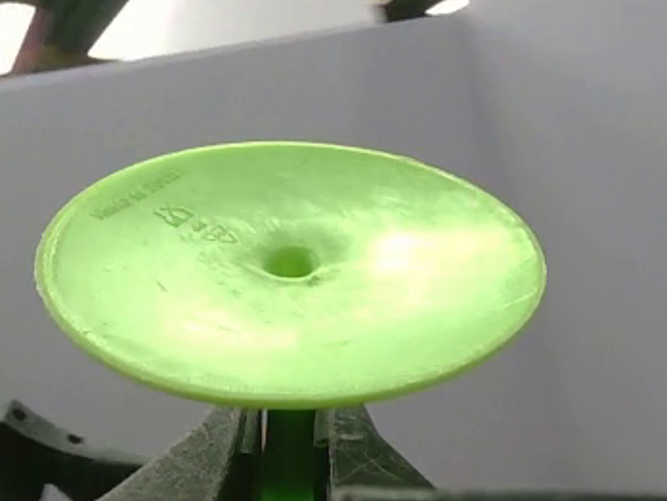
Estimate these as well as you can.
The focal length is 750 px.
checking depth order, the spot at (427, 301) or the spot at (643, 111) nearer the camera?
Closer: the spot at (427, 301)
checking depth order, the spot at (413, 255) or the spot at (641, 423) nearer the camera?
Closer: the spot at (413, 255)
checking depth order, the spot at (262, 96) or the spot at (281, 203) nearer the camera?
Closer: the spot at (281, 203)
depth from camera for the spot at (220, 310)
About 102 mm from the camera.
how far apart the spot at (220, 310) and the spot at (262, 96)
Close to 761 mm.
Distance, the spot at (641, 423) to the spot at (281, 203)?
About 826 mm apart.
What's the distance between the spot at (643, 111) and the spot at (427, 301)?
Around 708 mm, point to point.
